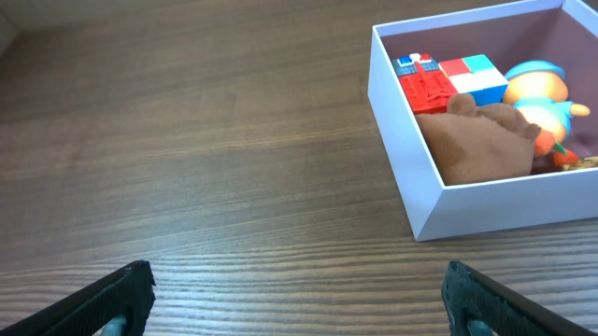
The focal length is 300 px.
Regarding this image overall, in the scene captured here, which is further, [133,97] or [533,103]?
[133,97]

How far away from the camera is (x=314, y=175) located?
0.319 meters

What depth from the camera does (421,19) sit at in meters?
0.293

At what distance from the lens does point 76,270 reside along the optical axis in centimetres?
29.3

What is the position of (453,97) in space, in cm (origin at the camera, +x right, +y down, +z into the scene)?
(12.7, -5.9, 24.9)

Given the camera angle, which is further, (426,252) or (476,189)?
(426,252)

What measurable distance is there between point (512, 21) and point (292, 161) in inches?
10.37

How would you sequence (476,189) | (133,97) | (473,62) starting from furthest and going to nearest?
1. (133,97)
2. (473,62)
3. (476,189)

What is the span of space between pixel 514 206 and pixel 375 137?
5.90 inches

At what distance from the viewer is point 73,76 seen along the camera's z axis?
1.606ft

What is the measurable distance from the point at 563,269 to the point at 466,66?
199 millimetres

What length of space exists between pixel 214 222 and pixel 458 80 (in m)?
0.278

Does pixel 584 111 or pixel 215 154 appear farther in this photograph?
pixel 215 154

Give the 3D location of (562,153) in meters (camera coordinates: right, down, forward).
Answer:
(0.224, -0.013, 0.255)

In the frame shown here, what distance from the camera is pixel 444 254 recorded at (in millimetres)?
257

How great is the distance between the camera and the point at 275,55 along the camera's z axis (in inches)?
17.53

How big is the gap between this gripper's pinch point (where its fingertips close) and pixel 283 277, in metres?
0.180

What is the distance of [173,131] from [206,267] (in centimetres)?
19.1

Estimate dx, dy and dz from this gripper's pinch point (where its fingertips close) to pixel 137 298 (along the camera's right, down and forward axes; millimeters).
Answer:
(-46, 4, -8)

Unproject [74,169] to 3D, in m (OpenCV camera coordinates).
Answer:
(-0.278, 0.000, 0.370)

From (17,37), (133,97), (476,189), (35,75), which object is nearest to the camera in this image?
(476,189)

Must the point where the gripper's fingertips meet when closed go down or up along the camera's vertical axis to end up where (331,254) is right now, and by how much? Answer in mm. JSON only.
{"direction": "down", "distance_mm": 42}

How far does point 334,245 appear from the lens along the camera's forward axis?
0.274 metres

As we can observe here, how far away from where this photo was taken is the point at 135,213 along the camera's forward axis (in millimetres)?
321

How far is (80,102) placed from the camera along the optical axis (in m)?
0.446

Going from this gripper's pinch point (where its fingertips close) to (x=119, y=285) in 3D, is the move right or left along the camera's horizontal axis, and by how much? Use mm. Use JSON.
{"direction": "left", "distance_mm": 46}

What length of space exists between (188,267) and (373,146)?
0.223 meters
